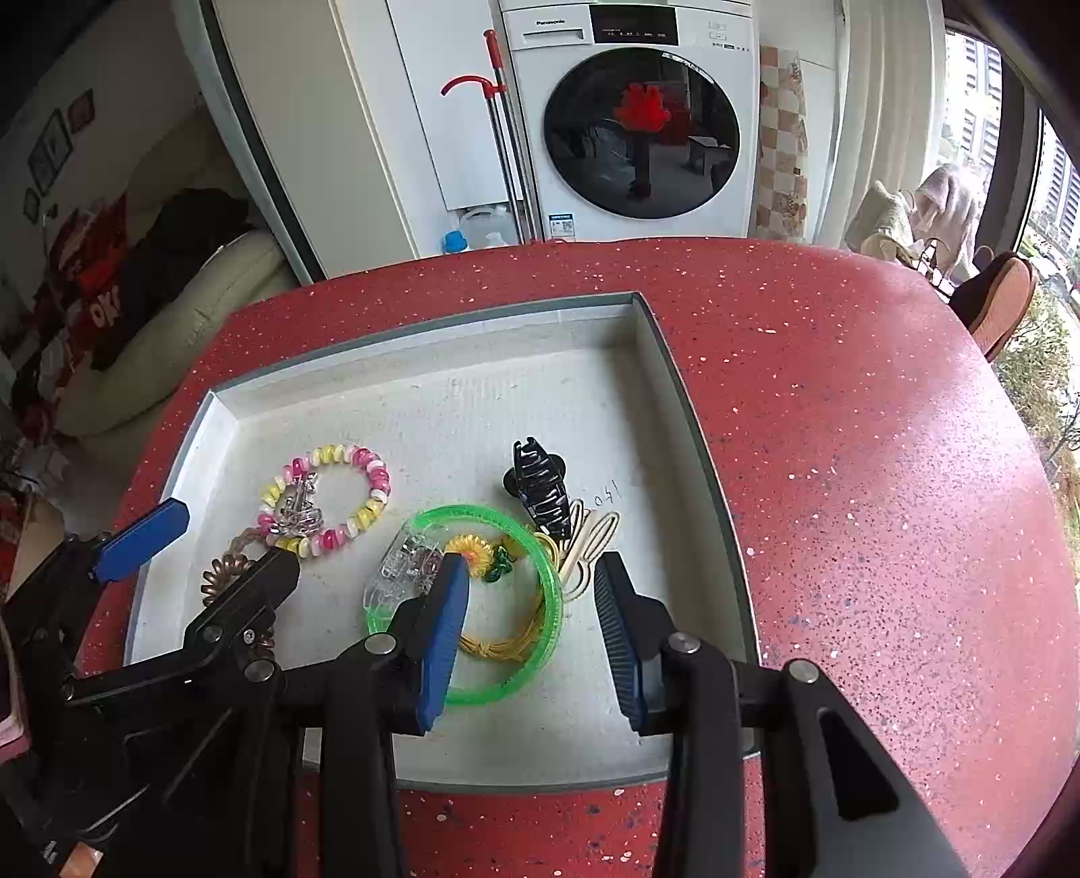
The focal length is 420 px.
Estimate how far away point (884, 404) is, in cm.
17.9
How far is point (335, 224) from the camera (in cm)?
76.7
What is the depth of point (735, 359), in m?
0.213
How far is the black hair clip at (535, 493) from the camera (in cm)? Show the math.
Actual size ~ 3.7 cm
Opposite edges: (530, 436), (539, 529)
Size in pixels = sqrt((539 - 530)**2 + (529 - 436)**2) = 93 px
Distance = focal length * actual size / size in pixels = 420 * 3.7 / 93 = 16.7 cm
